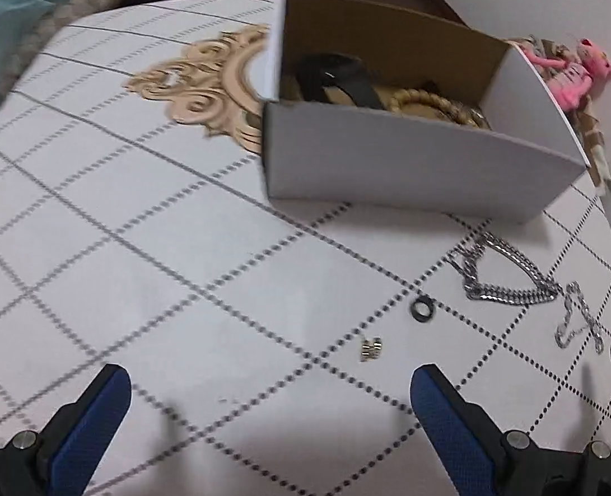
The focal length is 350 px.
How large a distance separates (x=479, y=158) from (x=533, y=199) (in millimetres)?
65

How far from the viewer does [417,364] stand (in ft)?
0.522

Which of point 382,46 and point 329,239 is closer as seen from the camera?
point 329,239

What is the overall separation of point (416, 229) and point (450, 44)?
5.74 inches

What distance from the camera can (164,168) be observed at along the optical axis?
0.192 metres

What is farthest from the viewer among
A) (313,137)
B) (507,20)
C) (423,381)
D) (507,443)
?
(507,20)

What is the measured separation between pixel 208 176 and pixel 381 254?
10.8 centimetres

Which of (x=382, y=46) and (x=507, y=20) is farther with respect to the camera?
(x=507, y=20)

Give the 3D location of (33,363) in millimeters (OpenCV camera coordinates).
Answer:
(-143, 60, 132)

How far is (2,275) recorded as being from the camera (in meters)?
0.149

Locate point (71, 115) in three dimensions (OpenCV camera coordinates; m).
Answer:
(-0.178, -0.107, 0.208)

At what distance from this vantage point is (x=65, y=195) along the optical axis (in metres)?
0.177

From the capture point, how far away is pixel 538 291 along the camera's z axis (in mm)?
184

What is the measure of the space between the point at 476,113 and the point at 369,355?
0.214 metres

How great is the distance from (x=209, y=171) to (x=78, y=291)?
0.335 ft

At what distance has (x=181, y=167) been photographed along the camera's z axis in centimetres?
19.3

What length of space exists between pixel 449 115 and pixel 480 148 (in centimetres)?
11.4

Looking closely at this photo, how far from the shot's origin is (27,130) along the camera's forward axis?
0.650 feet

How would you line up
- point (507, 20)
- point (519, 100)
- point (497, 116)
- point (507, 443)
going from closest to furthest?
point (507, 443) < point (519, 100) < point (497, 116) < point (507, 20)

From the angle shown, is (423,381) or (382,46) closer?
(423,381)

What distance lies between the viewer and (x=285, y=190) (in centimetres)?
18.1

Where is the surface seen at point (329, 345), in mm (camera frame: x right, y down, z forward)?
(12, 46, 159)

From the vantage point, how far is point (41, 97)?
8.50 inches
